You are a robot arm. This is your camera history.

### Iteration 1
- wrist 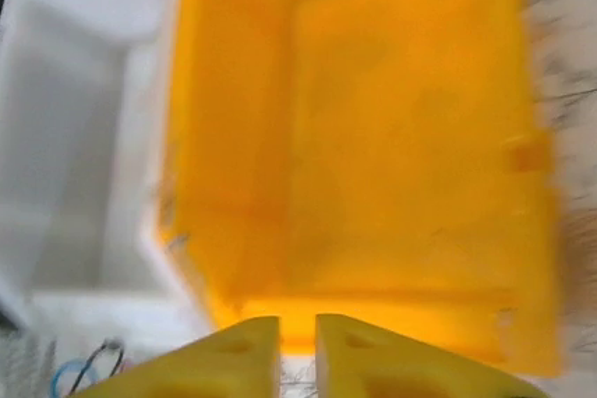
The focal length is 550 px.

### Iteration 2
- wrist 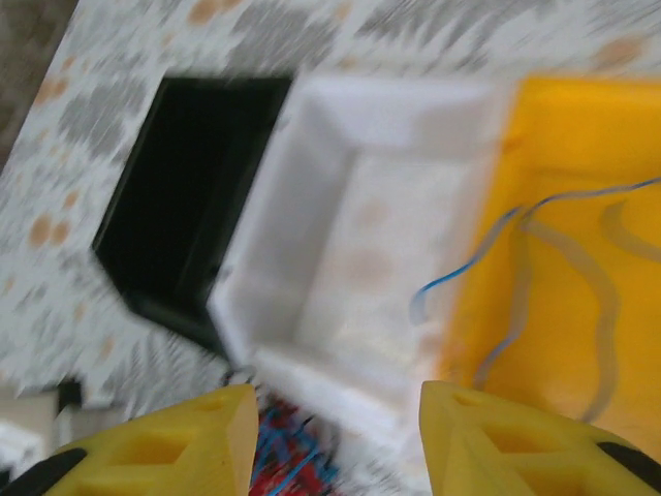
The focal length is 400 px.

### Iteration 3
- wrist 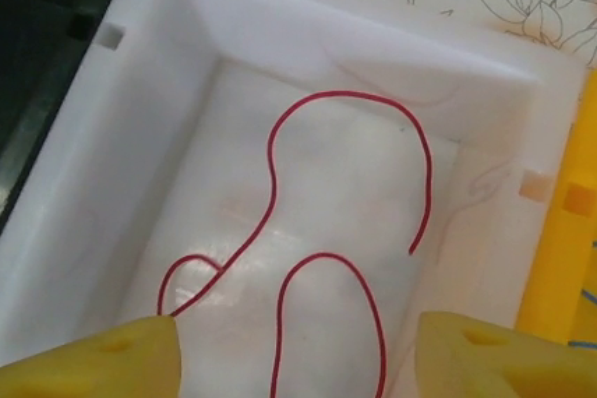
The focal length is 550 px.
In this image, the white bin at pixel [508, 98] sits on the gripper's right.
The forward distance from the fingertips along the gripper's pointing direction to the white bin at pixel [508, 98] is 63 mm.
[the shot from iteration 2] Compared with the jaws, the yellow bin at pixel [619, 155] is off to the right.
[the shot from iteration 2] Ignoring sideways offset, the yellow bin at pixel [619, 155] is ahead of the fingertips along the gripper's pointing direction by 121 mm.
